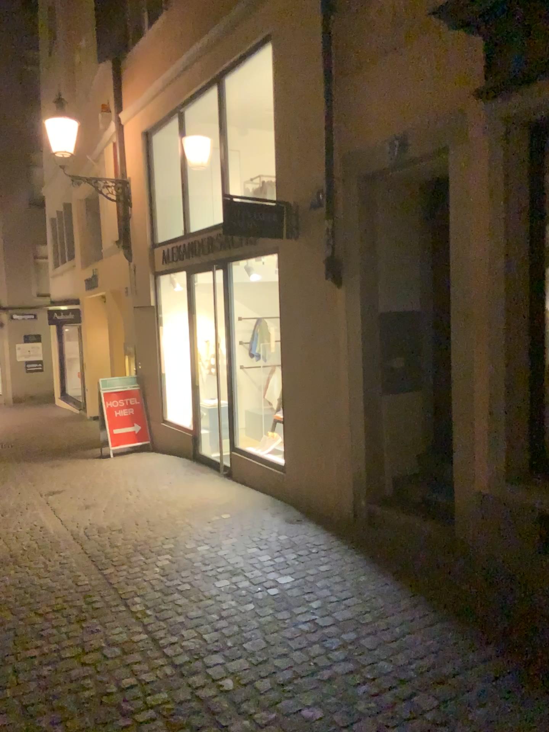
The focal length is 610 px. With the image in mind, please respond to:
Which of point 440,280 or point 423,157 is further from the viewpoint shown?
point 440,280

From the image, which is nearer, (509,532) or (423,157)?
(509,532)

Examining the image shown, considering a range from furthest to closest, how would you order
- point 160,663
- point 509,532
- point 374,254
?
1. point 374,254
2. point 509,532
3. point 160,663

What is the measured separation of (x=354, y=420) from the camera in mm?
4879

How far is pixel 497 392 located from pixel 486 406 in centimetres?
12

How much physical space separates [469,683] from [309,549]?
1918mm

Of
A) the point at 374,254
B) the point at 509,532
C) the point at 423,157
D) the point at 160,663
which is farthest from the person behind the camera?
the point at 374,254

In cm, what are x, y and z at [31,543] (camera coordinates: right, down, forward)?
(-192, 147, 483)

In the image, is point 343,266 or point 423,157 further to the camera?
point 343,266

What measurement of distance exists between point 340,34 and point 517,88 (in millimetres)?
1818

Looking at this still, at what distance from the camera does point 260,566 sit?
422 centimetres

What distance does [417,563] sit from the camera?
4.02m

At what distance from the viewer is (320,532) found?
4855 millimetres

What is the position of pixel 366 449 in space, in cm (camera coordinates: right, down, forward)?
(74, 72, 483)

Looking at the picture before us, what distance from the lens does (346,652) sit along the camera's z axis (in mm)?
2988

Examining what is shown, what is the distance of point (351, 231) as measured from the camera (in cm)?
474

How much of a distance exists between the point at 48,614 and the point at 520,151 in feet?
12.5

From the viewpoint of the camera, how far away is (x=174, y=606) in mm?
3668

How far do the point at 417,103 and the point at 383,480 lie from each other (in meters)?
2.81

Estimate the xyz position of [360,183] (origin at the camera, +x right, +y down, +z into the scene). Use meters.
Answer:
(0.67, -1.34, 4.65)

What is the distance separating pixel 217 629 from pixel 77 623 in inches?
33.0

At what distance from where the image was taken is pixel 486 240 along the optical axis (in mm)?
3600

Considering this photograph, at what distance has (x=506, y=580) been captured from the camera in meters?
3.59
